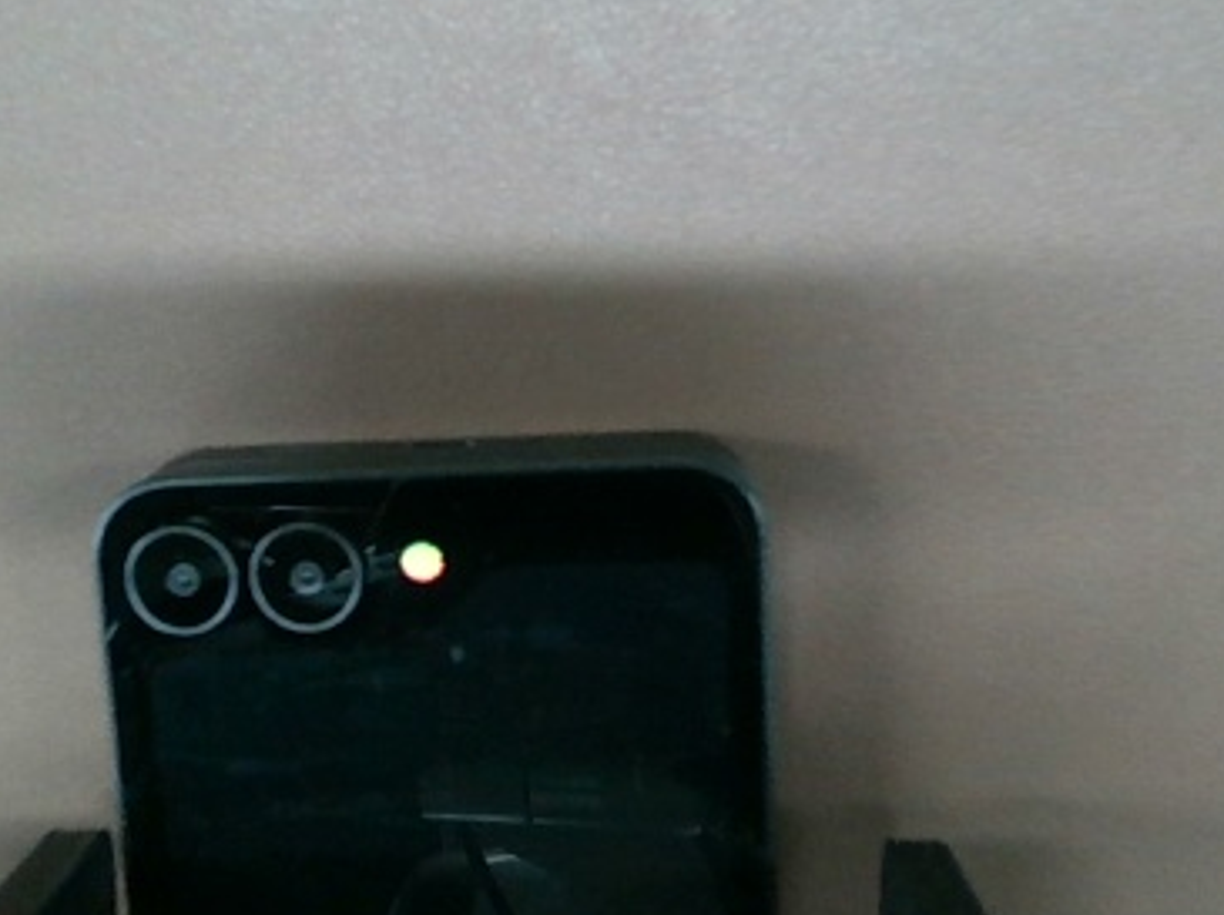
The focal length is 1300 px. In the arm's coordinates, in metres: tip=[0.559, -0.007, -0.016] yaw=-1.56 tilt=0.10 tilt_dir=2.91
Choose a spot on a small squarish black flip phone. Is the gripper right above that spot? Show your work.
Small squarish black flip phone: pixel (444, 802)
Spot straight below the gripper: (502, 867)
Gap right in the image ≈ -0.004 m
Gap up in the image ≈ 0.023 m
Image right, in the arm's axes = (cos(yaw), sin(yaw)) = (cos(-1.56), sin(-1.56)) = (0.011, -1.000)
Image up, in the arm's axes = (-sin(yaw), cos(yaw)) = (1.000, 0.011)
Move = gap right × image right + gap up × image up = -0.004 × (0.011, -1.000) + 0.023 × (1.000, 0.011) = (0.023, 0.004) m
Target = tip + move = (0.559, -0.007) + (0.023, 0.004) = (0.582, -0.003) m
Length of the move = √(0.023² + 0.004²) = 0.023 m
Lined up (within 0.02 m)? 0.023 ≥ 0.02, so no
